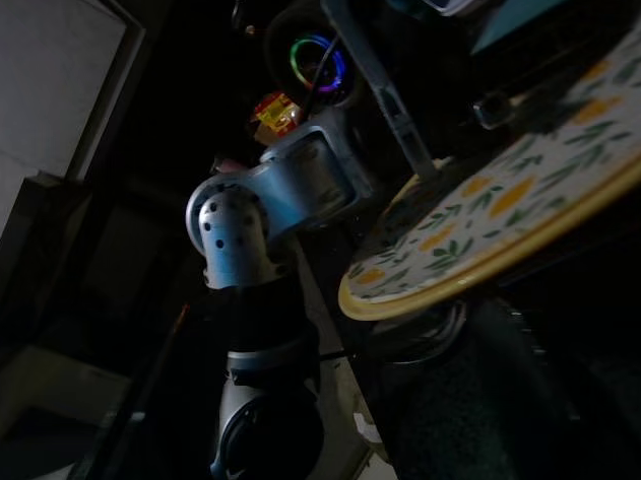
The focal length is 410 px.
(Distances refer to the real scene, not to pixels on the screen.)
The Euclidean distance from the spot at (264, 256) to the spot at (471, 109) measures 14.0 centimetres.
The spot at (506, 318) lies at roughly 8.7 centimetres from the camera.
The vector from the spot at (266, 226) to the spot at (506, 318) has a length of 17.4 centimetres.
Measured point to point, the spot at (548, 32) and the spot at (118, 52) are 114.9 centimetres apart.
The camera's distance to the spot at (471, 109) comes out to 20.5 centimetres.
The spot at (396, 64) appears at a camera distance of 20.1 centimetres.
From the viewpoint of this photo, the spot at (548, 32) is 19.7 centimetres away.
